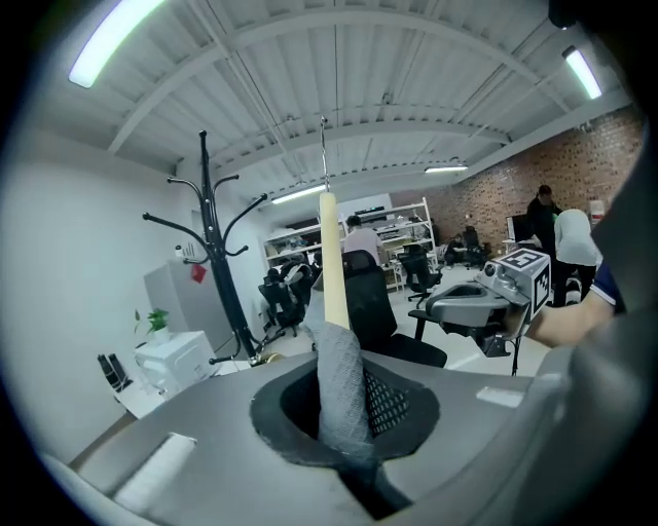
Checking: how far is the spot at 424,348 from my camera right now? -> About 0.85 meters.
Checking: how far is the spot at 299,276 from my camera right now? -> About 1.76 meters.
Checking: how far is the spot at 457,183 from my camera right now? -> About 3.52 meters.
